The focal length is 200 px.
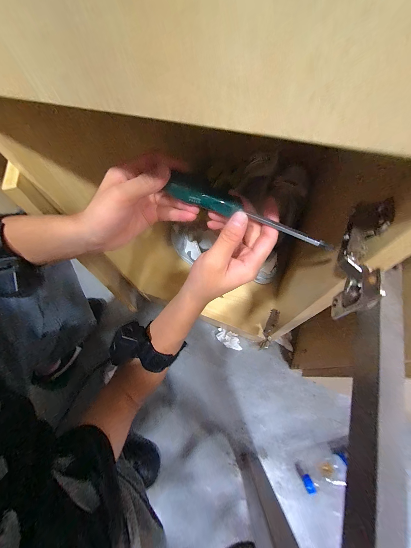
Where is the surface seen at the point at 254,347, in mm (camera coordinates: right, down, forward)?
(149, 223, 600)

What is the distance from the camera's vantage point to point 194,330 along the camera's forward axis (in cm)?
63.9

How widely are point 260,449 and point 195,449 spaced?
0.164 m

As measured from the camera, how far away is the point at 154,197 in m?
0.250

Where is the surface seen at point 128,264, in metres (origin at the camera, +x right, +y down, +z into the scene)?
(-0.201, -0.026, 0.518)

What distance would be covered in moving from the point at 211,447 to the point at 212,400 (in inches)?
4.05

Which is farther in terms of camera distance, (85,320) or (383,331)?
(85,320)

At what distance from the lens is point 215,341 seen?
2.006ft

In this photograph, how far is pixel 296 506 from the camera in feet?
1.426

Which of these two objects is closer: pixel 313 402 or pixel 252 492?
pixel 252 492

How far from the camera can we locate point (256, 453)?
495mm

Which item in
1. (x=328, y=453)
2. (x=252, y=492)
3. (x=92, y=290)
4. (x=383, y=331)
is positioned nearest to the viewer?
(x=383, y=331)

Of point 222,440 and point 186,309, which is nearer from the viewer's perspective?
point 186,309

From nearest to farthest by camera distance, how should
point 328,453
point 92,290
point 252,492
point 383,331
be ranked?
1. point 383,331
2. point 252,492
3. point 328,453
4. point 92,290

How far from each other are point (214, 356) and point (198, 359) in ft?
0.157

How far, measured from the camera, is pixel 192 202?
0.720ft

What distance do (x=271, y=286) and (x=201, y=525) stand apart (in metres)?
0.566

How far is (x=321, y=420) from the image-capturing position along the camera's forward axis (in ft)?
1.684

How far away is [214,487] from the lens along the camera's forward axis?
0.469 meters

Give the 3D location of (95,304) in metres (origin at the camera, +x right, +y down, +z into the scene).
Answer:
(-0.367, 0.103, 0.663)

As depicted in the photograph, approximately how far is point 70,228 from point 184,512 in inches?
25.04

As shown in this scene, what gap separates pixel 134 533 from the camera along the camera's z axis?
0.644 ft

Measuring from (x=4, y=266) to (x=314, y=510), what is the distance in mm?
714
